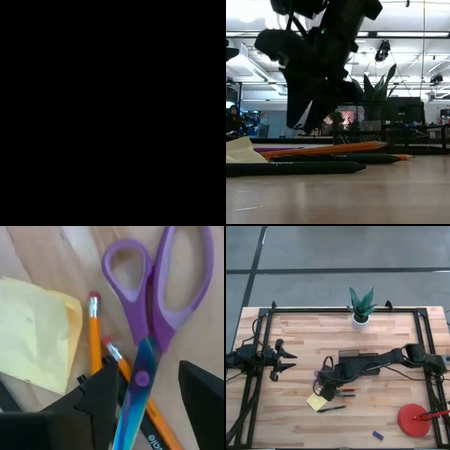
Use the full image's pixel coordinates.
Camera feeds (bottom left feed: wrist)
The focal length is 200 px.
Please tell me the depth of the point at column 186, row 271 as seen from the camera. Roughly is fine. 14 centimeters
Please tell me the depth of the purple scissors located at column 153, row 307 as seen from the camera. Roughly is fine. 13 centimeters
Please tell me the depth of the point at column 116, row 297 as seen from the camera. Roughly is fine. 15 centimeters
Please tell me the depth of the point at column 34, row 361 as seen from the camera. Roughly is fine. 17 centimeters
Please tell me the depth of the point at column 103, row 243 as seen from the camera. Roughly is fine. 15 centimeters
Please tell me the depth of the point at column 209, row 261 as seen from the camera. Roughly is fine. 13 centimeters
